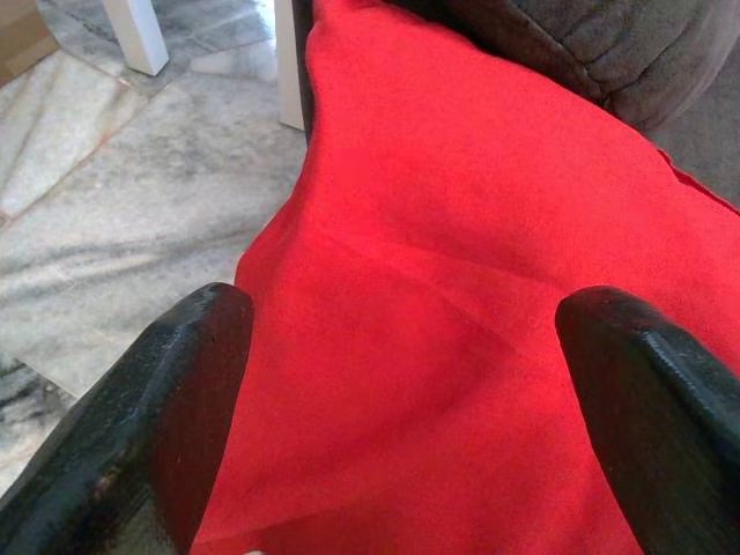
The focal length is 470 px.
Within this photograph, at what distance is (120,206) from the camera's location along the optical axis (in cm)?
69.1

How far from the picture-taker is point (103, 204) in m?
0.689

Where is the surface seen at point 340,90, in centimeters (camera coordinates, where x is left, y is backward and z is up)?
(1.6, -23.6, 9.6)

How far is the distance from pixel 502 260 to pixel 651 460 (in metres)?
0.157

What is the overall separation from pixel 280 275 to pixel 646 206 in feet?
0.624

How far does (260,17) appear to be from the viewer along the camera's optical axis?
0.898m

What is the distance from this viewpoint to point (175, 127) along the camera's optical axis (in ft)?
2.504

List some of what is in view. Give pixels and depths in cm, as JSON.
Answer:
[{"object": "red fabric", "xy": [464, 232], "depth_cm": 22.4}]

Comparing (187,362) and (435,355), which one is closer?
(187,362)

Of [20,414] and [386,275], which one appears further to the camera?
[20,414]

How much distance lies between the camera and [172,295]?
2.112 ft

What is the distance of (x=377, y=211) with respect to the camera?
23.4 cm

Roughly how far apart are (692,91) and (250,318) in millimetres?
256

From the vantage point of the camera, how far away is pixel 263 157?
2.487ft

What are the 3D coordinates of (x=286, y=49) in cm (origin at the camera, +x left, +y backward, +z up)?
(12.3, -65.6, 32.7)

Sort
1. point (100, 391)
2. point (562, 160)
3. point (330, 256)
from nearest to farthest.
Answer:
point (100, 391) → point (562, 160) → point (330, 256)

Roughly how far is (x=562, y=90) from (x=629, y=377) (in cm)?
19.7

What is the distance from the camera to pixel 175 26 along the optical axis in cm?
86.1
